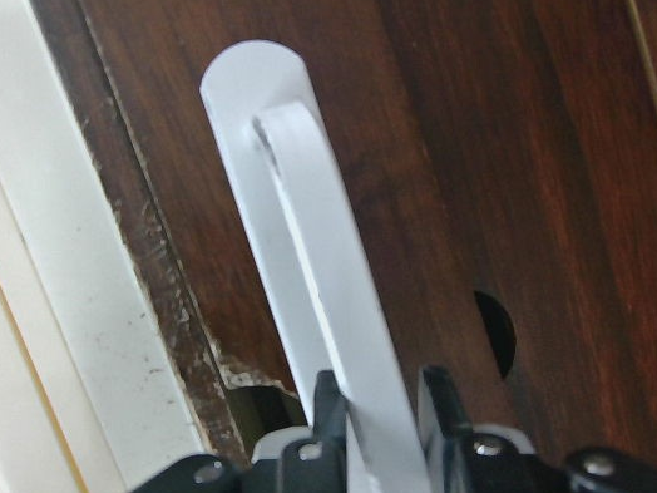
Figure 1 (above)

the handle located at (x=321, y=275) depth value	14.3 centimeters
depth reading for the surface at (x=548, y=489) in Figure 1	8.8 centimeters
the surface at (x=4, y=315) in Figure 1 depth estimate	18.4 centimeters
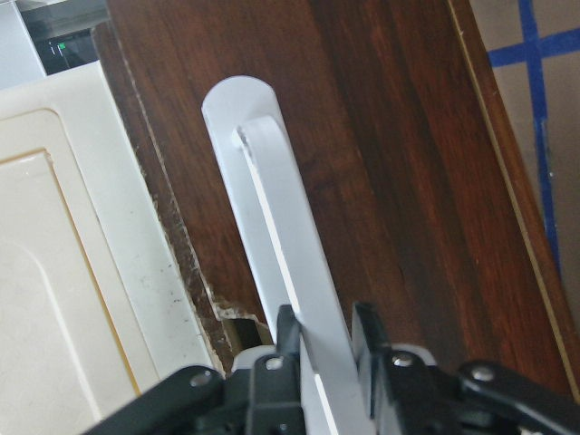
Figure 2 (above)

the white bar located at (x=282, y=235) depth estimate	14.4 centimeters
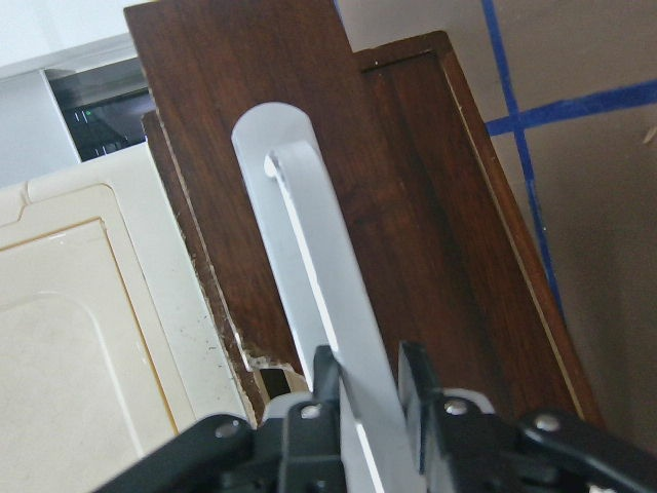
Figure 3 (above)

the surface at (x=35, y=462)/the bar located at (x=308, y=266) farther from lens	The surface at (x=35, y=462)
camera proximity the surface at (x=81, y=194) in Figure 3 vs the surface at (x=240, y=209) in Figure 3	The surface at (x=240, y=209) in Figure 3
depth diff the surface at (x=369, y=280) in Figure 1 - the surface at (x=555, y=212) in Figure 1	-6.2 centimeters
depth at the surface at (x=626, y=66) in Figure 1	20.9 centimeters
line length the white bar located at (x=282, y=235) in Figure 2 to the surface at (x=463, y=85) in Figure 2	16.5 centimeters
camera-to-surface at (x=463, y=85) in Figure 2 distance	24.5 centimeters
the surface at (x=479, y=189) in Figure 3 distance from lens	31.3 centimeters
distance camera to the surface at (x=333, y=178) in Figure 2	23.1 centimeters
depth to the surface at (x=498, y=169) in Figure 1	20.3 centimeters
